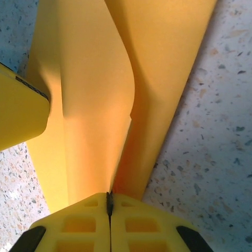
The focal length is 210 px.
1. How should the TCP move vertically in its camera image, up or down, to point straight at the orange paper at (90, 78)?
Up.
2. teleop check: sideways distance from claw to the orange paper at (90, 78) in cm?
Left 1 centimetre.
